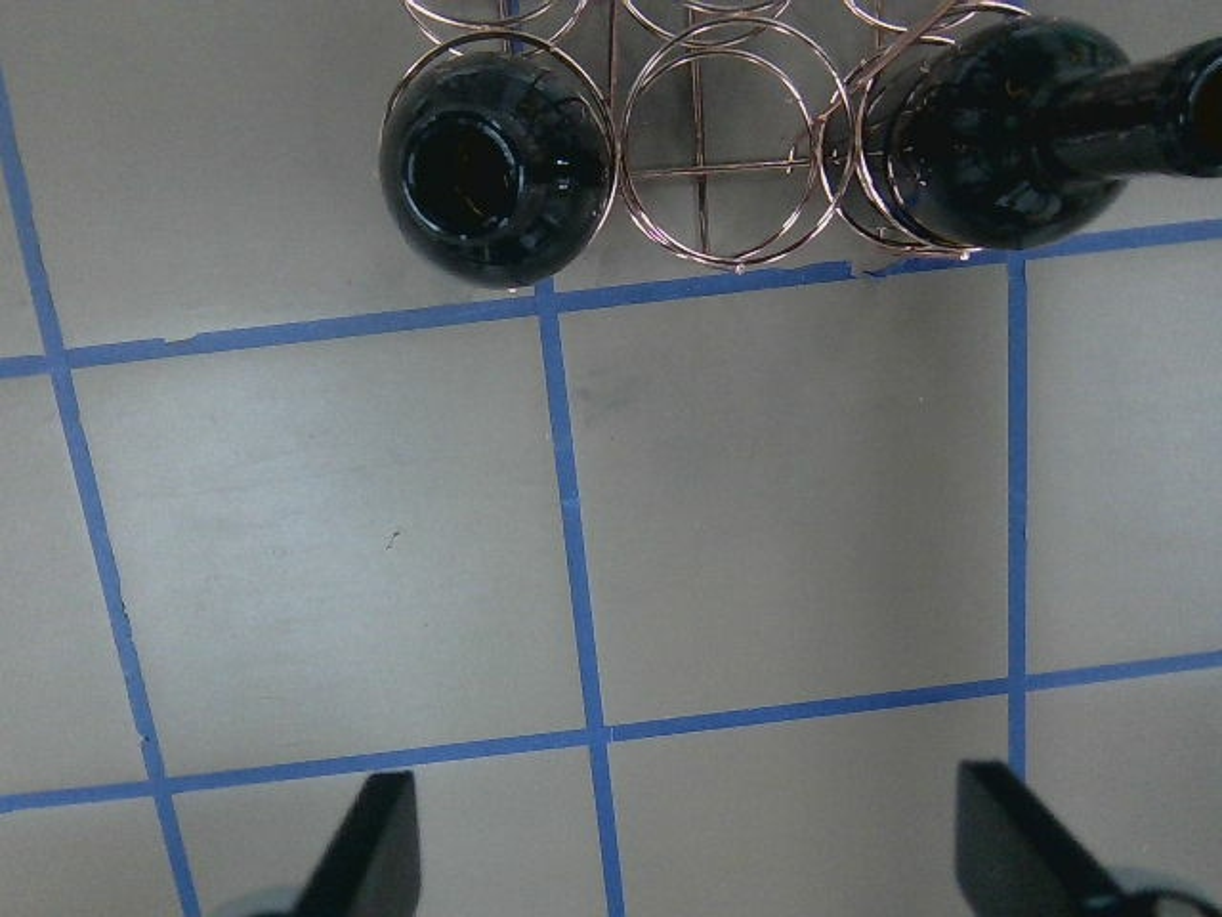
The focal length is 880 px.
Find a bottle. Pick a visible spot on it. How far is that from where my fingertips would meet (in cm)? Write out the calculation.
Where the fingertips would meet: at (682, 785), depth ≈ 16.0 cm
Bottle: at (493, 161), depth ≈ 18.2 cm
Ahead = object depth - fingertip depth = 18.2 - 16.0 = 2.2 cm
Right of the fingertips ≈ -3.7 cm
Down from the fingertips ≈ -12.0 cm
Total distance = sqrt(ahead^2 + right^2 + down^2) = sqrt(2.2^2 + (-3.7)^2 + (-12.0)^2) = 12.7 cm
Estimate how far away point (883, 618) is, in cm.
48.4
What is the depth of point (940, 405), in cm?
45.9
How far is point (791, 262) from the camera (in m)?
0.439
